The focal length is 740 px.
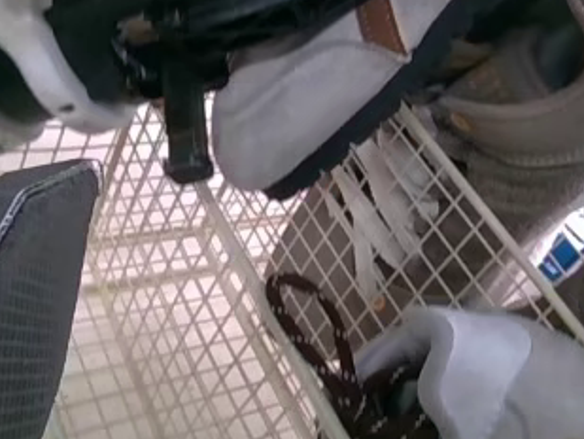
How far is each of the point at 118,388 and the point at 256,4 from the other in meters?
0.225

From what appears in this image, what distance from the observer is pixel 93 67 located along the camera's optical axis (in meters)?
0.208

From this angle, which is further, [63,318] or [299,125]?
[299,125]

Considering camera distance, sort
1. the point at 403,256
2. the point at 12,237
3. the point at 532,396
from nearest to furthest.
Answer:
1. the point at 12,237
2. the point at 532,396
3. the point at 403,256

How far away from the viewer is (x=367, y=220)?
11.35 inches

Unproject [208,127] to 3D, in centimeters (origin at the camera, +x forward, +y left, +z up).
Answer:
(21.7, 2.4, 2.7)

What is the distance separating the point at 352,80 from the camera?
200 millimetres

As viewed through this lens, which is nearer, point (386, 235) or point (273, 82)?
point (273, 82)

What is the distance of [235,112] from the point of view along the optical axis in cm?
21.4

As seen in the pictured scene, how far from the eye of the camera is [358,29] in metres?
0.195

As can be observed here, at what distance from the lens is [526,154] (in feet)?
0.734

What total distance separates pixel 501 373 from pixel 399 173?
0.321 ft

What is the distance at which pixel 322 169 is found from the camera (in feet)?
0.710

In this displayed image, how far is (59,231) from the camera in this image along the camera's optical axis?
0.290 feet

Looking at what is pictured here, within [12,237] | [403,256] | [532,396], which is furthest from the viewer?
[403,256]

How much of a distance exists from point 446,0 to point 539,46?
4.4 centimetres

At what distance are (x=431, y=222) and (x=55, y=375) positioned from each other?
191mm

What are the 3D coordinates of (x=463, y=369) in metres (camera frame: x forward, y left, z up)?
(0.184, -0.042, -0.037)

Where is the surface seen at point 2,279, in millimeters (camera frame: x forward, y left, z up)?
(72, 28, -6)

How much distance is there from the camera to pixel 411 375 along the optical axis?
7.92 inches

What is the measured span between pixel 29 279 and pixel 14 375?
10 mm

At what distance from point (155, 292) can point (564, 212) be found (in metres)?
0.221

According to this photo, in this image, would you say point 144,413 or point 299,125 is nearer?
point 299,125
